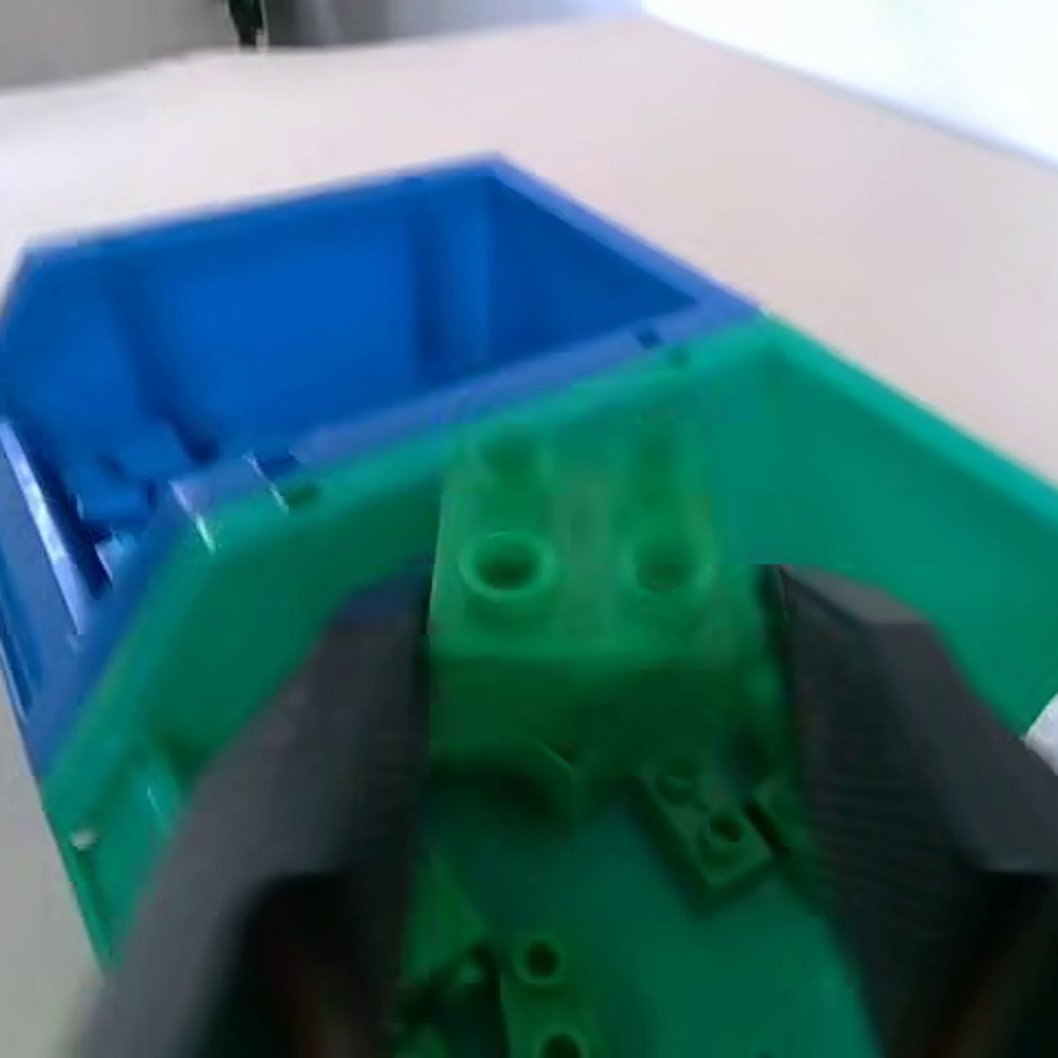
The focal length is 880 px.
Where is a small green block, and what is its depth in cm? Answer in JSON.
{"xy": [695, 816], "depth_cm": 18.2}
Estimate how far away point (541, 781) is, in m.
0.189
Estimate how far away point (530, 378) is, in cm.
18.9
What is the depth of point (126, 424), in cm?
24.6
